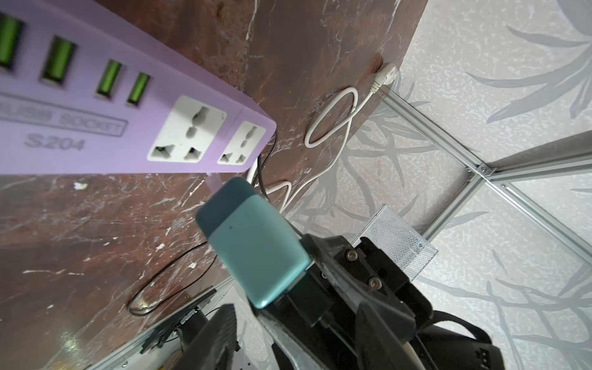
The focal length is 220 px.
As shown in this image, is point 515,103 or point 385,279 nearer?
point 385,279

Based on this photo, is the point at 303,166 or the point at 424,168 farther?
the point at 424,168

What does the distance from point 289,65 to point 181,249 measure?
9.13 inches

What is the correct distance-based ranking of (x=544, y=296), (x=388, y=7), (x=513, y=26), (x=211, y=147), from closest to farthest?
(x=211, y=147), (x=388, y=7), (x=513, y=26), (x=544, y=296)

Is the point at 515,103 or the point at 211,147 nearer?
the point at 211,147

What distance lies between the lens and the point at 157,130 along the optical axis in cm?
9.5

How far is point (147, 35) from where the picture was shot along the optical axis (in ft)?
0.312

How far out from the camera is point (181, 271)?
324 millimetres

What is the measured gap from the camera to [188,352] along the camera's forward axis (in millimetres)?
66

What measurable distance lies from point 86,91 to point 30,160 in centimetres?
2.6

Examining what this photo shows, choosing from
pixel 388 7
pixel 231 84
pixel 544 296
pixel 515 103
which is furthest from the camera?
pixel 544 296

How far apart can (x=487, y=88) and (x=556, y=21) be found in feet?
0.558

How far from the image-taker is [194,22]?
10.9cm

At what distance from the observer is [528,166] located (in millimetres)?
520

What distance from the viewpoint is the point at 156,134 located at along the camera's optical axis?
9.6 centimetres

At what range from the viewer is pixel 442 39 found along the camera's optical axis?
463 mm

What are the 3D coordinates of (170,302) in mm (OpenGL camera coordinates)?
(-220, -192, -383)

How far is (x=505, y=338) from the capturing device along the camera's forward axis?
657 millimetres

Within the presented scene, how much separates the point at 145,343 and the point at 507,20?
805mm

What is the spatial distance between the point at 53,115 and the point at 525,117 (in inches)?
27.02

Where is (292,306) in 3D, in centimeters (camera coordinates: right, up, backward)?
(-0.2, -5.2, -10.0)

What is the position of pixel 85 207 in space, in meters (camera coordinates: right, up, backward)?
(-0.124, -0.013, -0.130)
